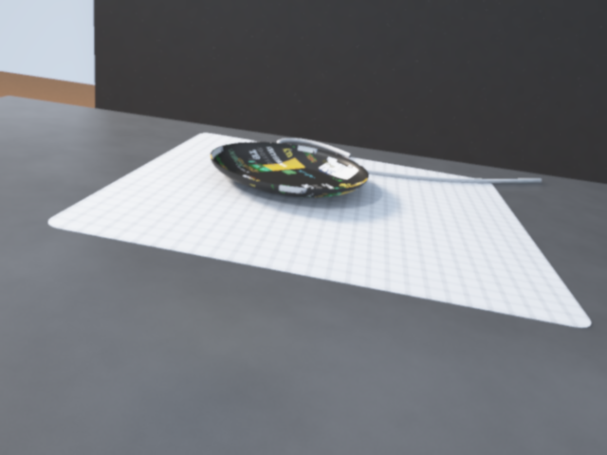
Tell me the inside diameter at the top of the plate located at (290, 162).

16 cm

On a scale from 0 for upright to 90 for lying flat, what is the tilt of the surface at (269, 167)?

89 deg

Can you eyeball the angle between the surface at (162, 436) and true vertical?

90 deg

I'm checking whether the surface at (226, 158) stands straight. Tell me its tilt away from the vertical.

59 deg

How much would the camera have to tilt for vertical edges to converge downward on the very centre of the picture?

68 deg

